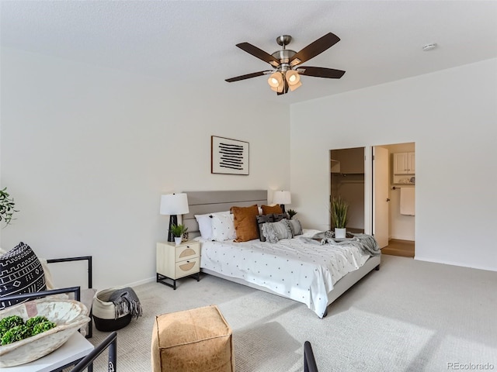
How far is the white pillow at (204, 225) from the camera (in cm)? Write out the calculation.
Opposite edges: (203, 214), (204, 239)
True size ≈ 36.7 cm
Size in pixels = √((204 − 203)² + (239 − 214)²) = 25 px
Focal length ≈ 280 px
Distance = focal length × true size / size in pixels = 280 × 36.7 / 25 = 411.0 cm
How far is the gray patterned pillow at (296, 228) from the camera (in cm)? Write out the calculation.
Opposite edges: (292, 218), (298, 235)
True size ≈ 27.3 cm
Size in pixels = √((298 − 292)² + (235 − 218)²) = 18 px
Distance = focal length × true size / size in pixels = 280 × 27.3 / 18 = 424.7 cm
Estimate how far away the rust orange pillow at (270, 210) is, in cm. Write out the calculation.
Opposite edges: (262, 210), (282, 209)
True size ≈ 34.0 cm
Size in pixels = √((282 − 262)² + (210 − 209)²) = 20 px
Distance = focal length × true size / size in pixels = 280 × 34.0 / 20 = 476.0 cm
